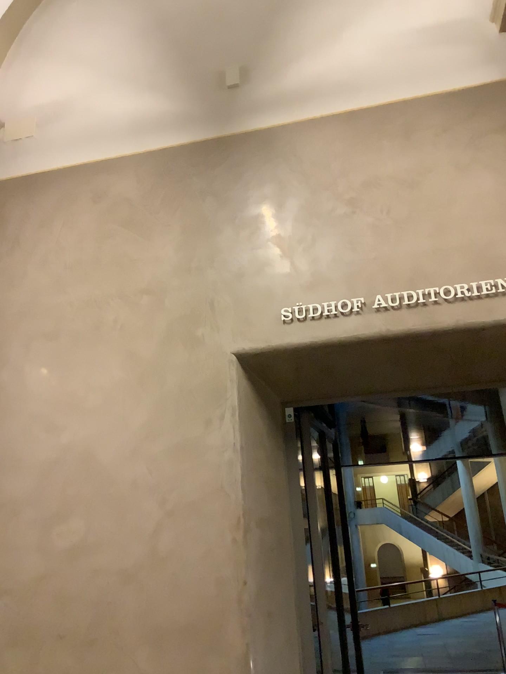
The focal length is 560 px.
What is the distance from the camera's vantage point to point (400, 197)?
324cm

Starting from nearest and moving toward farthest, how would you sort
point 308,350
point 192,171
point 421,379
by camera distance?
point 308,350
point 421,379
point 192,171

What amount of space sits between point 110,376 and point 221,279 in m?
0.87

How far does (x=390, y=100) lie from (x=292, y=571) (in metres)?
2.90

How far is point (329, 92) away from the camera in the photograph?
11.8 ft

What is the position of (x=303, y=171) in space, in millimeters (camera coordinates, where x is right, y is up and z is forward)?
(315, 977, 3447)

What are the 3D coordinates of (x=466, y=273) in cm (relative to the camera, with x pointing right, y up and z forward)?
(115, 30, 301)

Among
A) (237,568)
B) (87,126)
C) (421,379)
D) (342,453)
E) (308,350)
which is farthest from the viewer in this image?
(342,453)

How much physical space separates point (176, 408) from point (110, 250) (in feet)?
3.76

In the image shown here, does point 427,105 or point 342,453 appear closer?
point 427,105

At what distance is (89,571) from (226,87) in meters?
3.11

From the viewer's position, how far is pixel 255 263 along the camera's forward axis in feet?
10.9

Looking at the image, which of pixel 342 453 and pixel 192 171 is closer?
pixel 192 171

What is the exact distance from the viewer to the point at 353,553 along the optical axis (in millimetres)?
4656

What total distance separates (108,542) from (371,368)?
173cm

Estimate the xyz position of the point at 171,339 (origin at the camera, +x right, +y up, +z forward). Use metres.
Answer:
(-0.47, -0.06, 3.28)

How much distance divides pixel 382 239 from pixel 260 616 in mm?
2111

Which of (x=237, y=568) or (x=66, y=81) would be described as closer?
(x=237, y=568)

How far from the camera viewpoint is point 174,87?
3.89m

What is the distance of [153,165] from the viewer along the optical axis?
3729 millimetres

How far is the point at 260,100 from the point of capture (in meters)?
3.69

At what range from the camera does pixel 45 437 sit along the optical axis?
326cm

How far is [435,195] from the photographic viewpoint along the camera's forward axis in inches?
126
